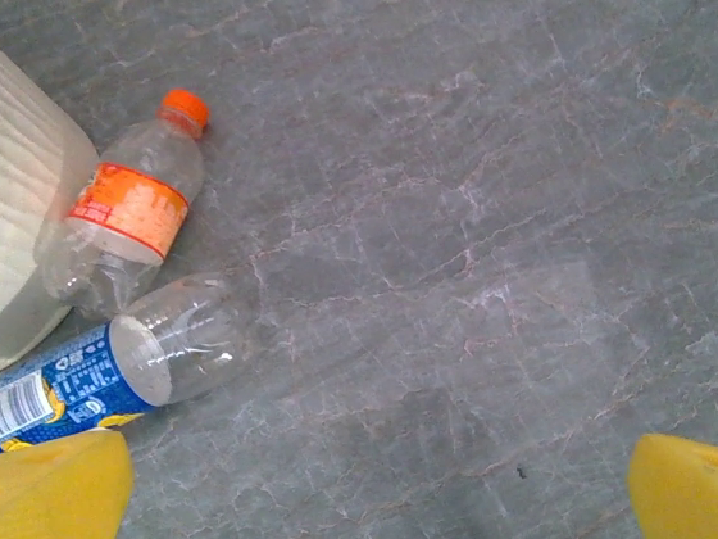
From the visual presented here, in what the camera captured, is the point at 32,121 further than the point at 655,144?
No

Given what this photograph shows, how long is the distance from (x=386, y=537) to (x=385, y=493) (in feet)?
0.075

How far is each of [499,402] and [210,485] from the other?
17.8cm

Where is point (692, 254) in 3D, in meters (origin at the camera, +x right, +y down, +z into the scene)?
(0.206, -0.009, 0.300)

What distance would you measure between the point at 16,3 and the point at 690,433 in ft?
1.902

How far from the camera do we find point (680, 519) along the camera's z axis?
78 mm

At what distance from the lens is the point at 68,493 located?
7.9 cm

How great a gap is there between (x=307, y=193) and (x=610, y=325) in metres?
0.211

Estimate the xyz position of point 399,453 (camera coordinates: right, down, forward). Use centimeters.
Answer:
(2.4, 10.7, 29.1)

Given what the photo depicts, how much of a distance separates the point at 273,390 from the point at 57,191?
0.175m

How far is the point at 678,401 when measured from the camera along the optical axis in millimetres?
280

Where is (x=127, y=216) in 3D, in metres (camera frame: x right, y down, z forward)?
(-0.135, -0.031, 0.297)

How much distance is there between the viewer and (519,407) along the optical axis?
29.0cm

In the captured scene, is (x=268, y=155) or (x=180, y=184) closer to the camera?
(x=180, y=184)

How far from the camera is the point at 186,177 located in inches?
12.91

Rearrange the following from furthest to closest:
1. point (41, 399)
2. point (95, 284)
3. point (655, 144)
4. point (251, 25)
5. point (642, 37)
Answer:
point (251, 25), point (642, 37), point (655, 144), point (95, 284), point (41, 399)

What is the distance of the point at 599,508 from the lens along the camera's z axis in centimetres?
27.0

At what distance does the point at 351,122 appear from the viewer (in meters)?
0.352

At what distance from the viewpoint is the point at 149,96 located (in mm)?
377

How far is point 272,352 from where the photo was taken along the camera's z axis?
0.316 m

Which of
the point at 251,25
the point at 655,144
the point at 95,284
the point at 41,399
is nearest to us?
the point at 41,399

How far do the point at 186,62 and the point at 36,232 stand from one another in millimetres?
172
